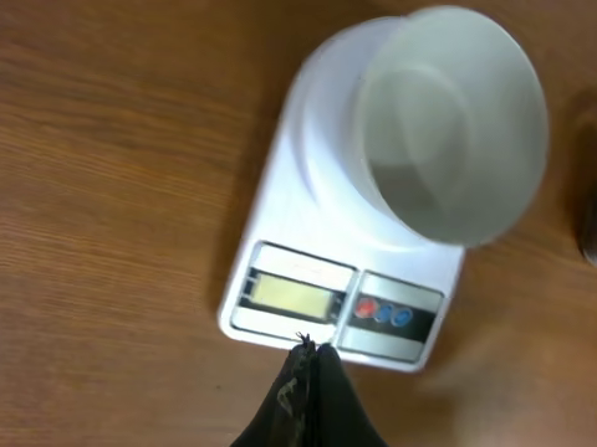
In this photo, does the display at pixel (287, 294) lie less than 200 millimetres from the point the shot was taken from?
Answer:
no
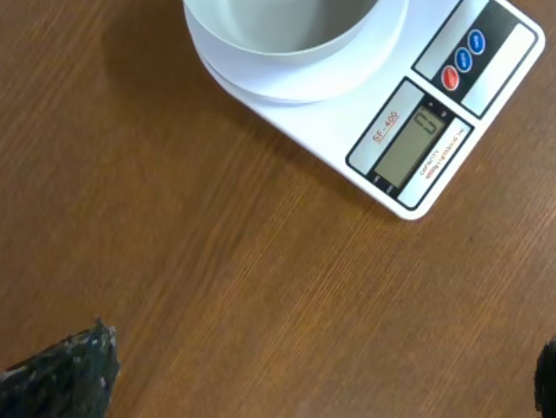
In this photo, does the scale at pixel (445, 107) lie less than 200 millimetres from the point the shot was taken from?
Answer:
no
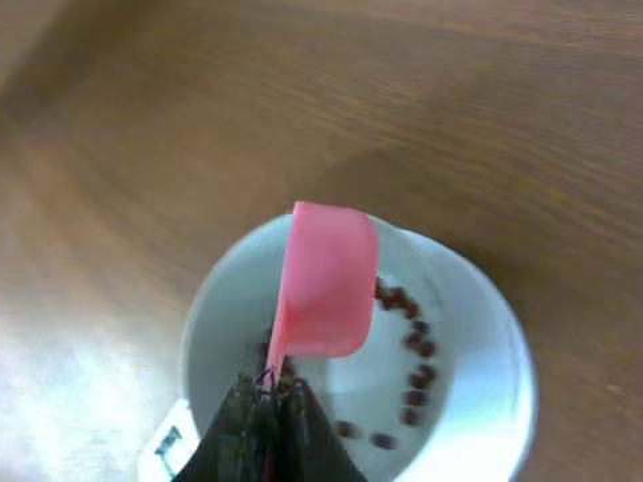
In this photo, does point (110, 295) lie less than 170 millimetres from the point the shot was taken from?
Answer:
no
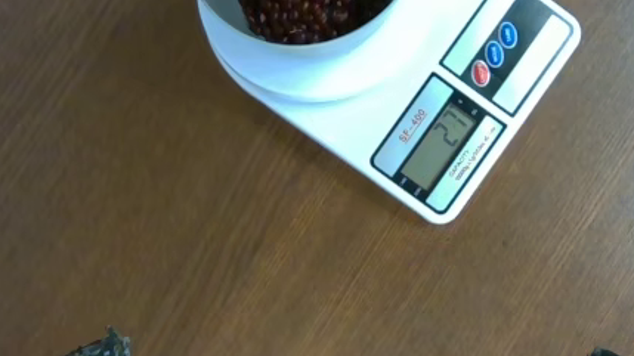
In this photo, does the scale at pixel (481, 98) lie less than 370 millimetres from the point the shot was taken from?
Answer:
yes
